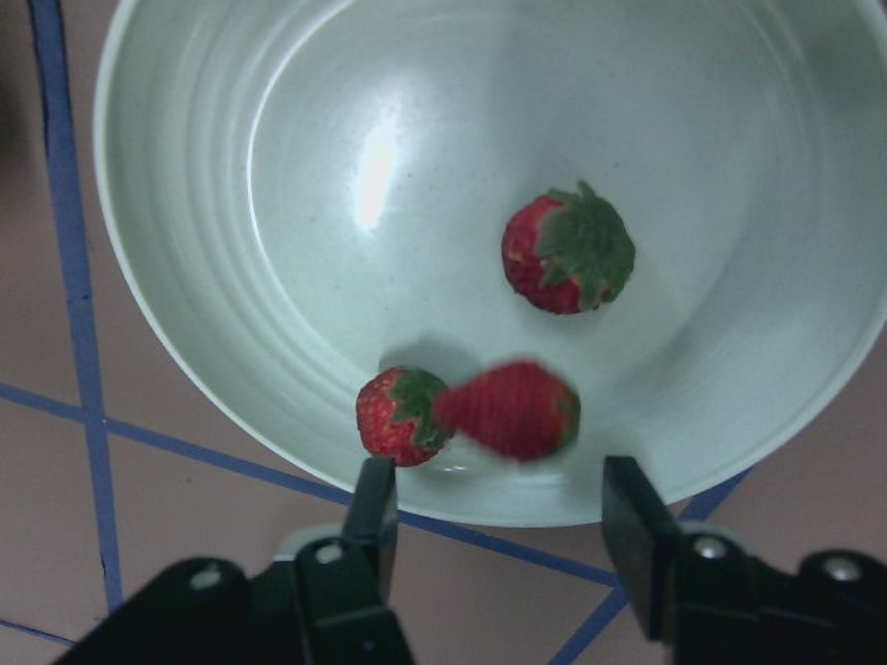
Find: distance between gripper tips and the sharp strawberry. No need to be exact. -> 48 millimeters
